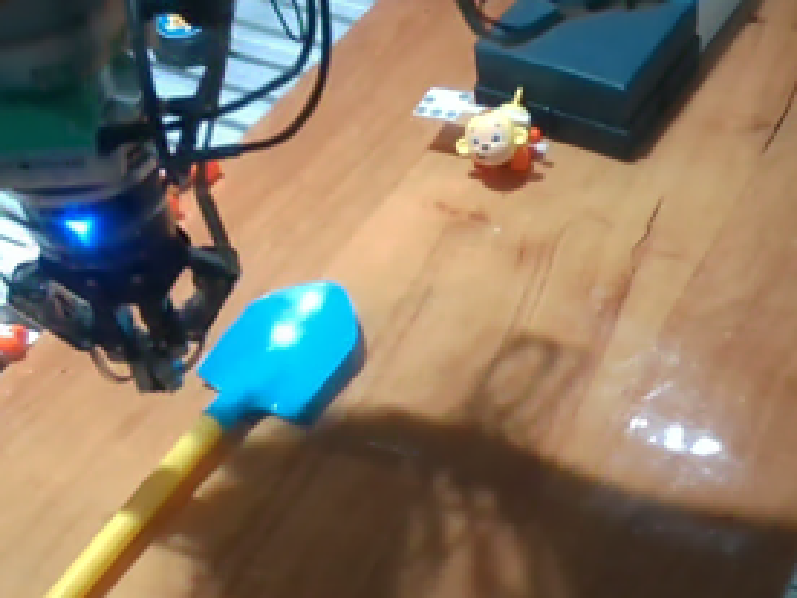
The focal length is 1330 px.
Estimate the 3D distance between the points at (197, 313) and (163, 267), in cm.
3.8
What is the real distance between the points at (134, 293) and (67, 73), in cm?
16.3
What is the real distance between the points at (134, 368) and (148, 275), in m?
0.08
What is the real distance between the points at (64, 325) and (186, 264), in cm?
8.7
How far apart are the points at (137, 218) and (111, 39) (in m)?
0.11
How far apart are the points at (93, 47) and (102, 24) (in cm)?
1.2
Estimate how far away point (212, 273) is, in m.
0.77
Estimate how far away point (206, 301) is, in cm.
78.3
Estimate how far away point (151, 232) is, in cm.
73.3
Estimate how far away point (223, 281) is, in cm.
77.3
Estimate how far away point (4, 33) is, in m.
0.60
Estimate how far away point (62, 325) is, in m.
0.79
